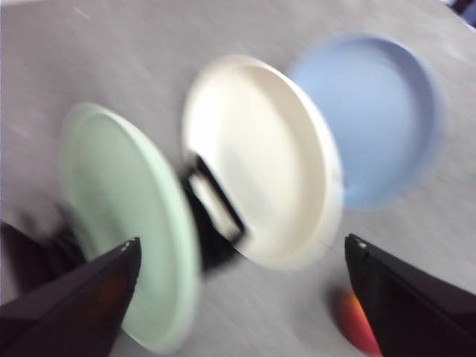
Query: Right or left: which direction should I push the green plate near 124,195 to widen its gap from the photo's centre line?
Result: left
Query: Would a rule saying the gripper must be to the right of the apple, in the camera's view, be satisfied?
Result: no
